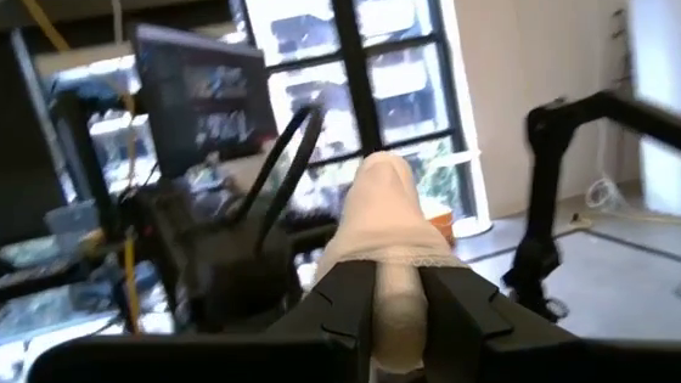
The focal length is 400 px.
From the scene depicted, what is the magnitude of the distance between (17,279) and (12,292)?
0.073 m

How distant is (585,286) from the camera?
6.841 feet

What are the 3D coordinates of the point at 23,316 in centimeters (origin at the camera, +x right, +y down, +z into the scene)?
(-236.7, 93.6, 294.0)

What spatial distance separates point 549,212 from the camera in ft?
2.264

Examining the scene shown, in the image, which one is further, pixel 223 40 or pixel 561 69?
pixel 561 69

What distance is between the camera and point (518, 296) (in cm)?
73.3

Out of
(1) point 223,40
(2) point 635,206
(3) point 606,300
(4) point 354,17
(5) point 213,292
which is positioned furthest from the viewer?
(2) point 635,206

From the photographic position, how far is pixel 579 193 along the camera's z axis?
3.281 metres

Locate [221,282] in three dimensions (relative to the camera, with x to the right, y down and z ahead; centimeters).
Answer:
(-7.7, 5.9, 25.6)

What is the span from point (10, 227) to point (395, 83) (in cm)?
314.9

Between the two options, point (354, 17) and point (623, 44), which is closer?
point (354, 17)

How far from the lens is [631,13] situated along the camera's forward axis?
280.1 centimetres

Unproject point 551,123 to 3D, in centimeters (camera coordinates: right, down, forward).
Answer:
(35.7, -11.5, 65.6)

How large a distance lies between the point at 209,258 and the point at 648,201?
3464mm

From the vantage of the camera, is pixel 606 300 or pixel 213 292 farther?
pixel 606 300

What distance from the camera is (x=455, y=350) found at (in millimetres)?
70

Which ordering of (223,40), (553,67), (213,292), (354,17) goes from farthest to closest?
(553,67) > (223,40) > (354,17) > (213,292)

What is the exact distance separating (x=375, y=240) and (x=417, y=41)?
3.523 meters

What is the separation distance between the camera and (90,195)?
96.9cm

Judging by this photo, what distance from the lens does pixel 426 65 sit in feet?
11.076

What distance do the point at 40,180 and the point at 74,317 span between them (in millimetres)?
1065

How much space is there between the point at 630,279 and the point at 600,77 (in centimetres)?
196.1

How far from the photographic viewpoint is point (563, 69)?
320.7cm
